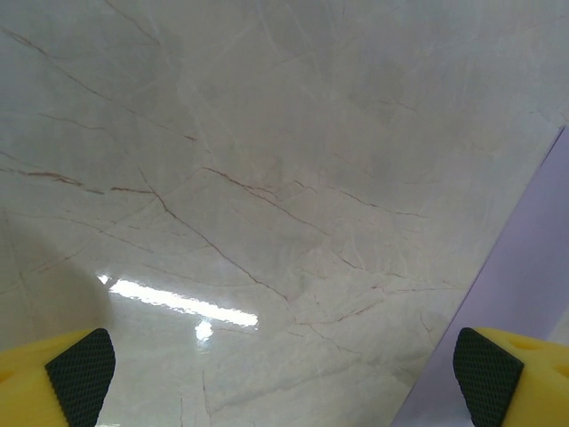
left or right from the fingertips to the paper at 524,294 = right
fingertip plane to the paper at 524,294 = 0.083 meters
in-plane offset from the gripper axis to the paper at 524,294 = right 0.134 meters, then down 0.050 meters
